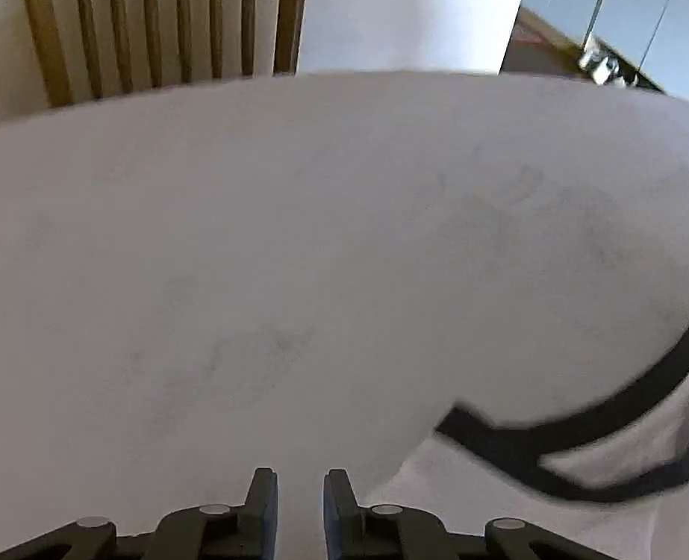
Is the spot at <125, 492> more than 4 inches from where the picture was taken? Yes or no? yes
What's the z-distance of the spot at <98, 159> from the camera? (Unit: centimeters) about 27.4 centimeters
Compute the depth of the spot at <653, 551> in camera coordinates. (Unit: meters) about 0.176 meters
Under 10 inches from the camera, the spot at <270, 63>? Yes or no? no
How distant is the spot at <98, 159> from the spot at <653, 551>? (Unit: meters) about 0.318 meters
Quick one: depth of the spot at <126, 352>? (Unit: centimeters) about 20.3 centimeters
